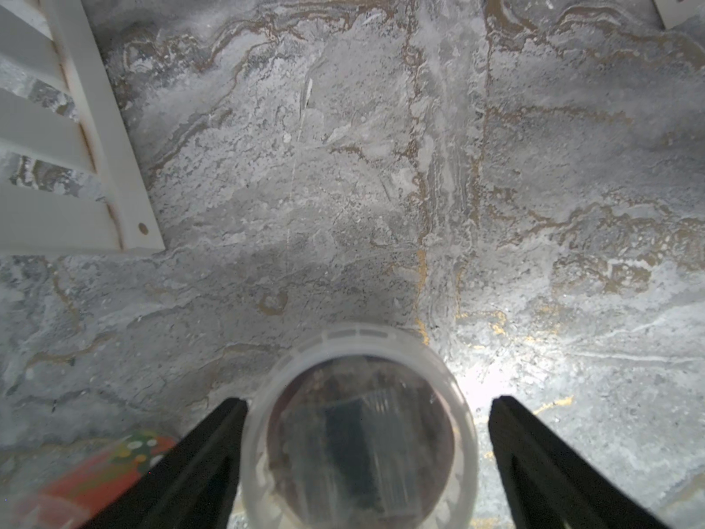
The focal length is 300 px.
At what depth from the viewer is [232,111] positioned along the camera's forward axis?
0.489ft

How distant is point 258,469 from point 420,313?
88mm

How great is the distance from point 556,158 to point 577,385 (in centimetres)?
10.6

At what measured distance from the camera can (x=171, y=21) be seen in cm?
15.0

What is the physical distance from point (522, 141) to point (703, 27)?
0.351 feet

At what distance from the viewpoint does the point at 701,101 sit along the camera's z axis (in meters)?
0.134

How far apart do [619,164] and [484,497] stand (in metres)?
0.168

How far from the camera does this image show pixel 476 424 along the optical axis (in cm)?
14.7

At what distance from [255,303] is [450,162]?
11.7 centimetres

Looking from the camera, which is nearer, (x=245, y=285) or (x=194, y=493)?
(x=194, y=493)

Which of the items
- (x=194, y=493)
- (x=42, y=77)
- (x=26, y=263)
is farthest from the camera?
(x=26, y=263)

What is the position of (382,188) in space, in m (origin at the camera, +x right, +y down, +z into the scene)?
(0.015, -0.036, 0.146)

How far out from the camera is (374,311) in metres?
0.148

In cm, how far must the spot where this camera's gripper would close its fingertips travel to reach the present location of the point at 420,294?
6.4

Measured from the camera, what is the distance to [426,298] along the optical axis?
0.146 m

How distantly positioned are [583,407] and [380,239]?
0.127 metres

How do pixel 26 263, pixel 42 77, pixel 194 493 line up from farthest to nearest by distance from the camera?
pixel 26 263 > pixel 42 77 > pixel 194 493

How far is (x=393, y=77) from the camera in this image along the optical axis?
0.471ft

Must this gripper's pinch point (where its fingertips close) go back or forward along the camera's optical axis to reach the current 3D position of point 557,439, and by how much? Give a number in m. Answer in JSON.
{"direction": "back", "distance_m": 0.026}

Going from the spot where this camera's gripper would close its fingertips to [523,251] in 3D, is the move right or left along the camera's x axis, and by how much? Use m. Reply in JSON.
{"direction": "right", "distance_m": 0.079}

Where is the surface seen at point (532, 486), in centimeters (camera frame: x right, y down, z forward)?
(4.8, 5.5, 7.8)

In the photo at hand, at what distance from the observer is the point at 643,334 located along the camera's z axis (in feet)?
0.457

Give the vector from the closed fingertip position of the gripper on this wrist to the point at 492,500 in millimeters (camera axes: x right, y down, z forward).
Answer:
(63, 62, 49)

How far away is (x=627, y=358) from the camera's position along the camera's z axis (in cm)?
14.0

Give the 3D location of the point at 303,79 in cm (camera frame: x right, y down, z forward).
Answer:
(-2.4, -8.7, 14.6)

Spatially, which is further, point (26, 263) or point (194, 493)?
point (26, 263)

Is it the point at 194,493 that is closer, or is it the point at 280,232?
the point at 194,493
